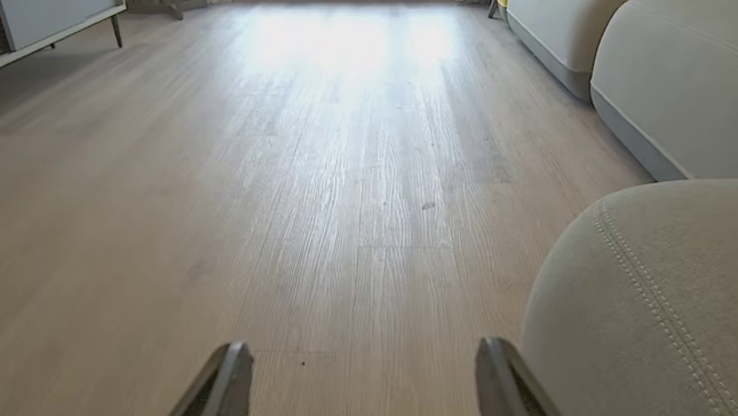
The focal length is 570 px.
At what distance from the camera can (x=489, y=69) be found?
2.149m

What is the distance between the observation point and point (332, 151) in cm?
147.7

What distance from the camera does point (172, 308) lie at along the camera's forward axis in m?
0.908

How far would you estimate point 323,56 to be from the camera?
7.766 feet

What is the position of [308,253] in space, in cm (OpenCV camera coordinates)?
(-11.3, 8.7, 104.9)

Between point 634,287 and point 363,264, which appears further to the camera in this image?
point 363,264

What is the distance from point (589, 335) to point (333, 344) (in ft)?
1.593

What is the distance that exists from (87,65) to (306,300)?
1.865 m

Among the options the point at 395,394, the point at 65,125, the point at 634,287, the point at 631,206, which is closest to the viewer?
the point at 634,287

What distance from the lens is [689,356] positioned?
314mm

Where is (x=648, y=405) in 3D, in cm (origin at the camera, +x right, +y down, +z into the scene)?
(16.3, 11.5, 32.2)

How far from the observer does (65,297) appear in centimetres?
94.2

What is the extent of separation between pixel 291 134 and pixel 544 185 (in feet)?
2.283

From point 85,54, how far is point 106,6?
254 millimetres

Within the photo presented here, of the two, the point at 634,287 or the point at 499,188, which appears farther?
the point at 499,188

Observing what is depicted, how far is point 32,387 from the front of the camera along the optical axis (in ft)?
2.474

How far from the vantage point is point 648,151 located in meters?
1.245

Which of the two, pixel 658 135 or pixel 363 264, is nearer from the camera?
pixel 363 264

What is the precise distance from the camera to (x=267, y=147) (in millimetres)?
1514

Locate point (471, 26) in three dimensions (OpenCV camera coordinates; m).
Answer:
(0.488, -0.850, 2.791)

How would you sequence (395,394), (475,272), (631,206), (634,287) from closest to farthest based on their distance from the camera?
(634,287) < (631,206) < (395,394) < (475,272)

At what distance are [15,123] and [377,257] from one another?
4.444 ft

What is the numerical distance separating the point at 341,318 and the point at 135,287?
0.373 meters
